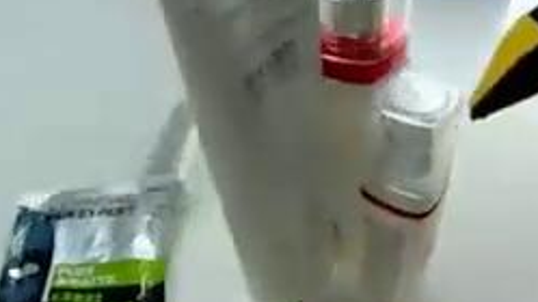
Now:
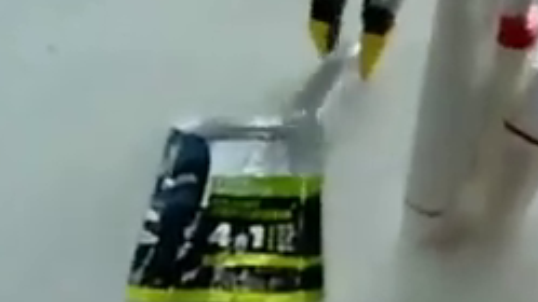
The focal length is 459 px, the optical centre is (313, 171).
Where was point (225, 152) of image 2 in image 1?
[70, 232]
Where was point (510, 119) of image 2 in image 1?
[368, 186]
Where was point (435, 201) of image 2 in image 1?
[288, 295]
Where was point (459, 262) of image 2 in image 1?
out of view
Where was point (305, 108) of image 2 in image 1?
[162, 168]
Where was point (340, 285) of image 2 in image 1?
out of view
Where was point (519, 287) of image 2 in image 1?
out of view
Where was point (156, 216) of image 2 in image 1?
out of view
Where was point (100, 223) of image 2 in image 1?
out of view
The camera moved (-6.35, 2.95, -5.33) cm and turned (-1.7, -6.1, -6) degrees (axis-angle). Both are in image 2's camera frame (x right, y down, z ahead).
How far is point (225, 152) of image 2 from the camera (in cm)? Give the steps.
Match in image 1: (70, 232)
Lens distortion: too large to triangulate
Depth ≈ 32.7 cm
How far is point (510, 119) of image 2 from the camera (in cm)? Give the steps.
Match in image 1: (368, 186)
Lens distortion: too large to triangulate
Depth ≈ 21.6 cm
